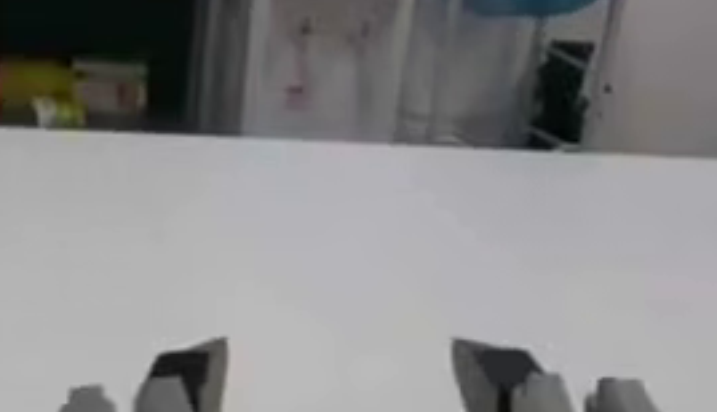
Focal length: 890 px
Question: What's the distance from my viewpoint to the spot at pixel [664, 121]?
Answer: 88.1 inches from the camera.

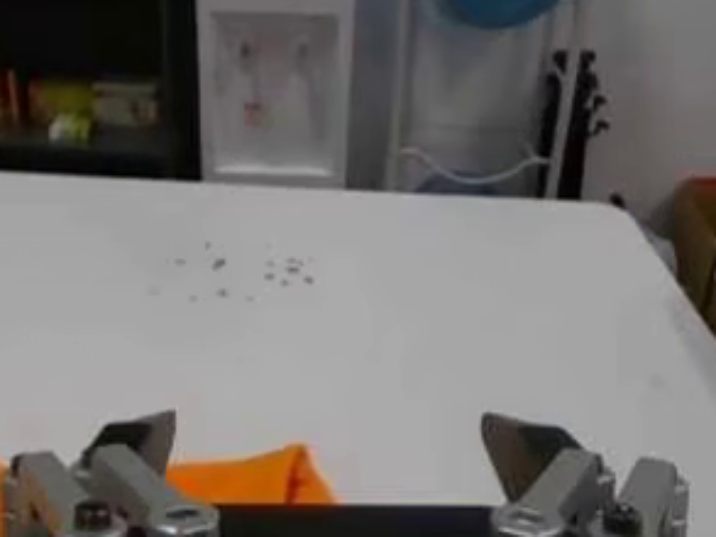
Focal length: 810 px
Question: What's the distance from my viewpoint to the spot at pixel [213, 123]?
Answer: 62.3 inches from the camera.

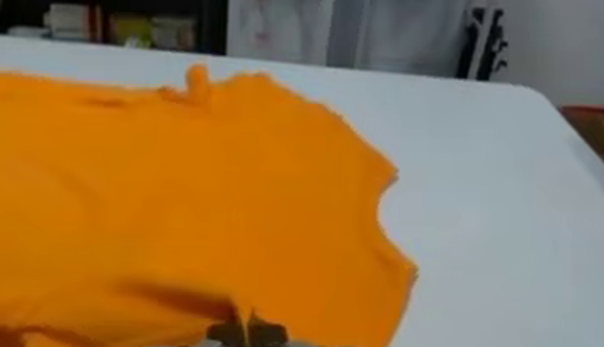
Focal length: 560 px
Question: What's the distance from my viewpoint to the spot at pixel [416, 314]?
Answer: 14.4 inches from the camera.

